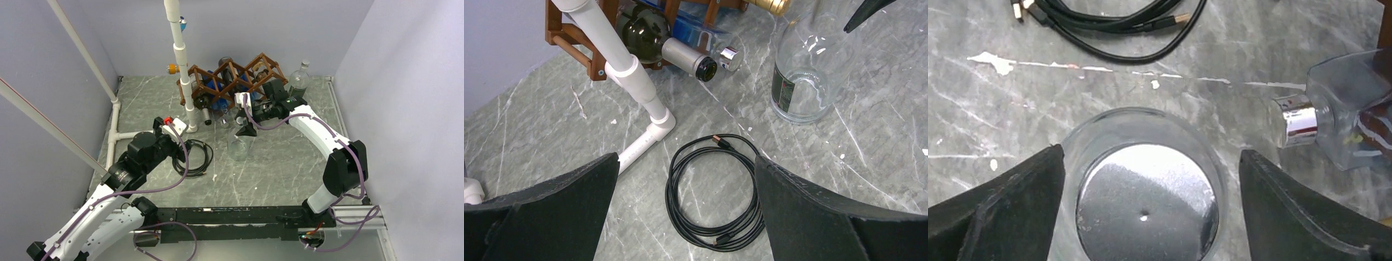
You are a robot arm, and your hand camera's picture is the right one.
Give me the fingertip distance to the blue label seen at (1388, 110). approx 18.3 centimeters
